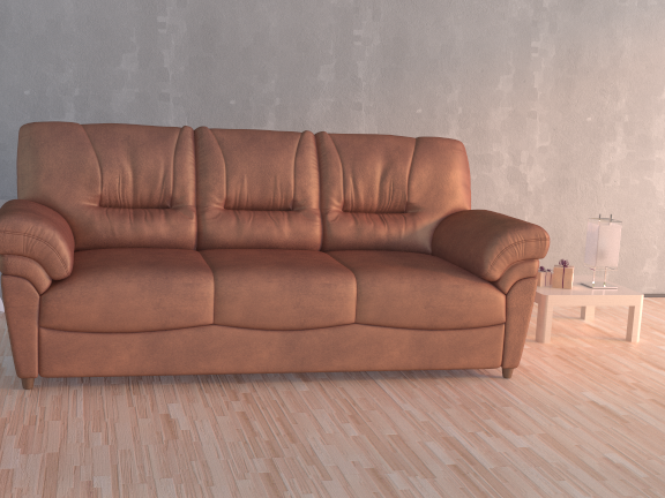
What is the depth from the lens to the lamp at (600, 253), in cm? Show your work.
Opposite edges: (611, 217), (605, 289)
Real span across the view ≈ 36.5 cm
Span in the image = √((611 − 605)² + (289 − 217)²) = 72 px
Focal length ≈ 1020 px
Depth = focal length × real span ÷ span in the image = 1020 × 36.5 ÷ 72 = 517.1 cm
